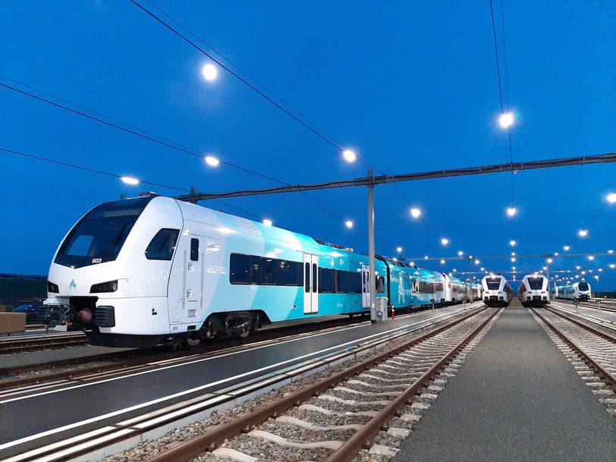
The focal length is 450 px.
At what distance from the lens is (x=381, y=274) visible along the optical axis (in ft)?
90.0

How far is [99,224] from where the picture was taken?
426 inches

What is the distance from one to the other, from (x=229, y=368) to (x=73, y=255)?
179 inches

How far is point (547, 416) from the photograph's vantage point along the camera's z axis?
20.4 feet

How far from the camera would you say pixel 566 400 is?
7.09 metres

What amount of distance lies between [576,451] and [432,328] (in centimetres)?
1605

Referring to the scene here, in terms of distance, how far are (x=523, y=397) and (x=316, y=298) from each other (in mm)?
11340

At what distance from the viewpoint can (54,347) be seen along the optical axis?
1262 cm

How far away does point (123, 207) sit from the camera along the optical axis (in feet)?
35.7

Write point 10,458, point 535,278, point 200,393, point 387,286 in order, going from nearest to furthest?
point 10,458
point 200,393
point 387,286
point 535,278

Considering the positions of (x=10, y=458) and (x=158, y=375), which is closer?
(x=10, y=458)

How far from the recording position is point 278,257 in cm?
1548

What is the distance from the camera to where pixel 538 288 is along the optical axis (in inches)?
1763

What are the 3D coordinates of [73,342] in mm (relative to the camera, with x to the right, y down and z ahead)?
(-7040, 3355, 13422)

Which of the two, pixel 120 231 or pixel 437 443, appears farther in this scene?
pixel 120 231

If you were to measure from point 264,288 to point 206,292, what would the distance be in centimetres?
300

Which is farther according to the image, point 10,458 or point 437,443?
point 437,443

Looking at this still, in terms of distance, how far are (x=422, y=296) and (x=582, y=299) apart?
4535 cm

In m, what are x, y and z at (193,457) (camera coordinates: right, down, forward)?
(-1.16, 2.30, 4.53)

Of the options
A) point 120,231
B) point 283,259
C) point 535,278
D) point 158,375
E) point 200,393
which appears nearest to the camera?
point 200,393

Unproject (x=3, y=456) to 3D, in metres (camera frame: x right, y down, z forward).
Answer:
(-3.07, 2.27, 4.50)

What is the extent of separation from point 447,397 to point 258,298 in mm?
7749

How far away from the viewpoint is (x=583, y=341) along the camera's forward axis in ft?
50.0
